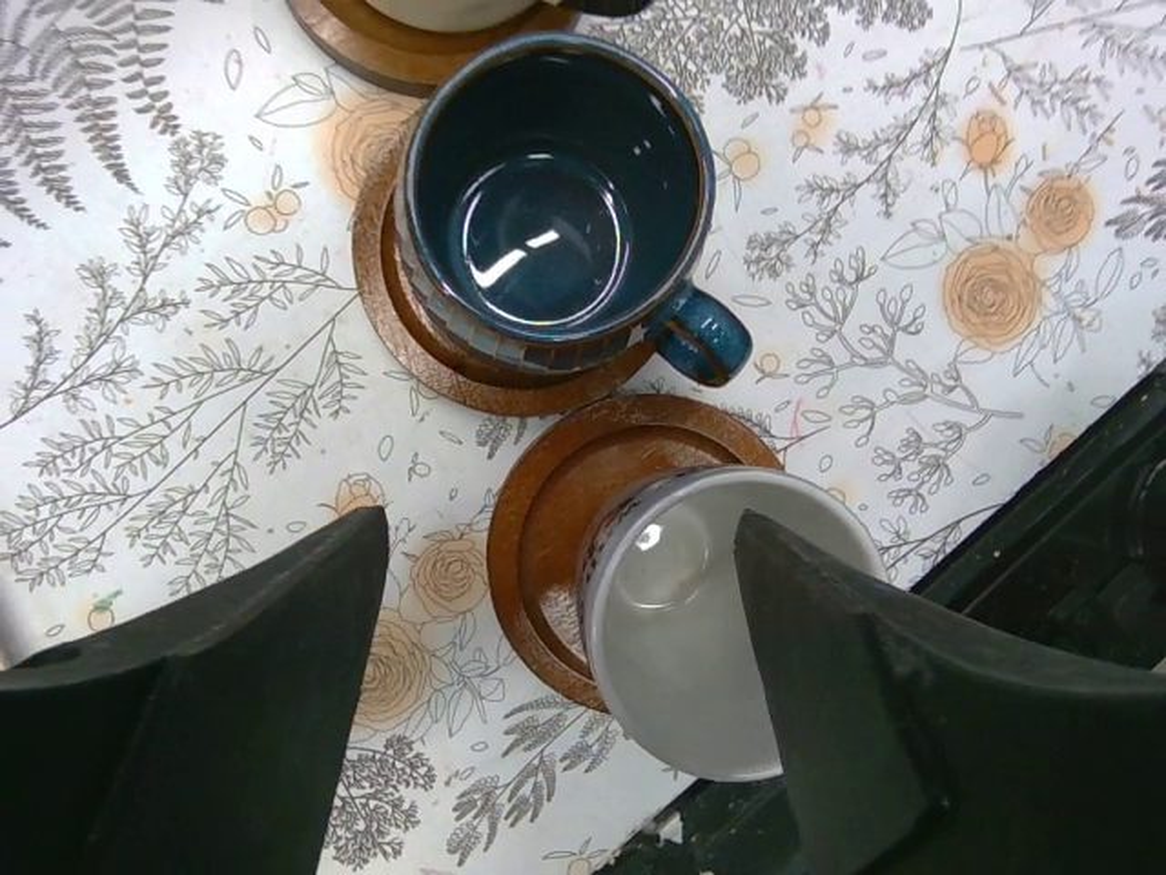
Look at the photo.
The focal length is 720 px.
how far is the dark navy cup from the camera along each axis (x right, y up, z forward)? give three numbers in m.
[-0.004, 0.082, 0.226]
